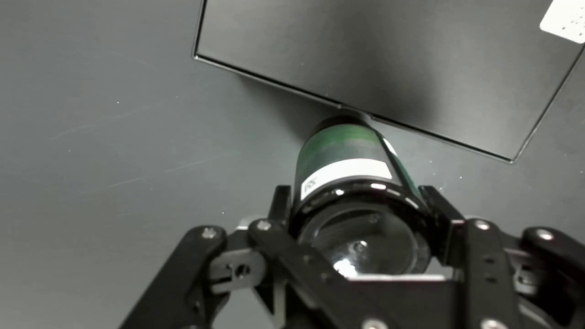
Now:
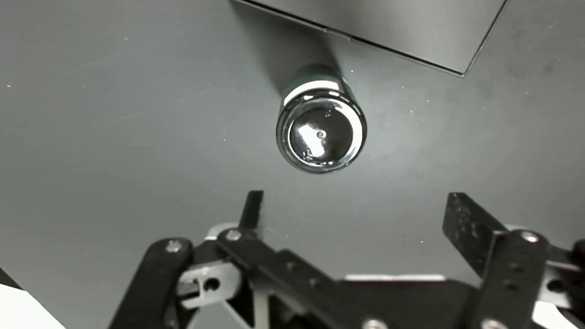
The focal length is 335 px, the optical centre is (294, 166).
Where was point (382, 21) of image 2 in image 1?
[411, 100]
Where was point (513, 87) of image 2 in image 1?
[564, 166]
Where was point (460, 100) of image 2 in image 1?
[501, 178]
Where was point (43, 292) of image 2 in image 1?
out of view
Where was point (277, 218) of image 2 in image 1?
hidden
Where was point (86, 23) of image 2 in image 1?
[84, 89]
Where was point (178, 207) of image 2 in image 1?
hidden
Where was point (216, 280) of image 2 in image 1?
on the gripper
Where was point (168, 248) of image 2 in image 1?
on the gripper
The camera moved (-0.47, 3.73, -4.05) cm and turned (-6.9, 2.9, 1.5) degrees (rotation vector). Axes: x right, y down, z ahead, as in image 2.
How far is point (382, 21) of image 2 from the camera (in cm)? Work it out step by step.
Same point in image 1: (411, 100)
Lens distortion: small
With the camera's turn undone = (411, 100) rotated by (6.9, -2.9, -1.5) degrees = (393, 55)
Shift in y = 55 - 21 = 34 px
Pixels from centre = 55 - 166 = -111 px
Depth = (focal length × move down - pixels from centre × move ahead) / shift = (335 × 3.73 - (-111) × (-4.05)) / 34 = (1249.55 - 449.55) / 34 = 800 / 34 = 23.5 cm
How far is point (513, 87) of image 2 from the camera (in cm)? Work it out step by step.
Same point in image 1: (564, 166)
Lens distortion: small
With the camera's turn undone = (564, 166) rotated by (6.9, -2.9, -1.5) degrees = (539, 120)
Shift in y = 120 - 87 = 33 px
Pixels from centre = 120 - 166 = -46 px
Depth = (focal length × move down - pixels from centre × move ahead) / shift = (335 × 3.73 - (-46) × (-4.05)) / 33 = (1249.55 - 186.3) / 33 = 1063.25 / 33 = 32.2 cm
